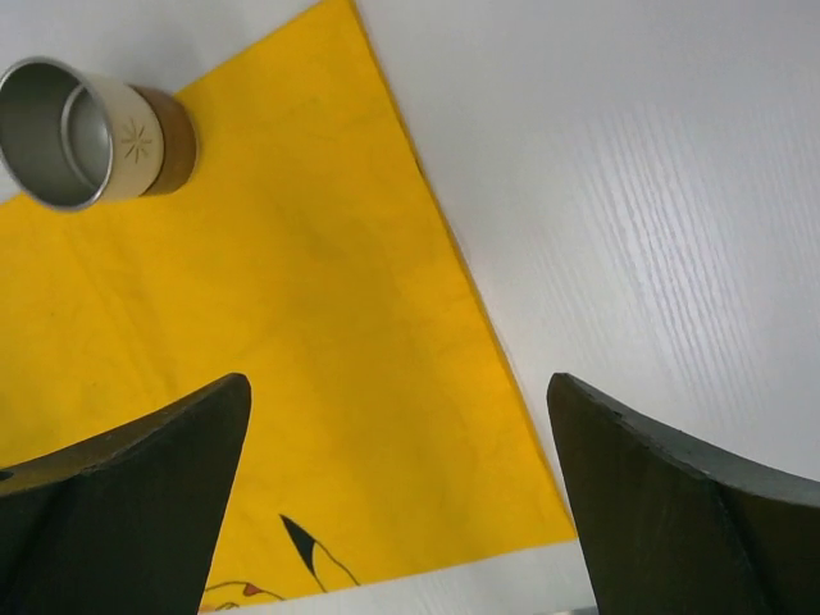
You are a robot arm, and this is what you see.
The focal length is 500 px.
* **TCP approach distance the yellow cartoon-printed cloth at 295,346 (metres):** 0.130
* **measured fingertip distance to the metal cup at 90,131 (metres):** 0.286
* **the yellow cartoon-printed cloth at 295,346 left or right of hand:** left
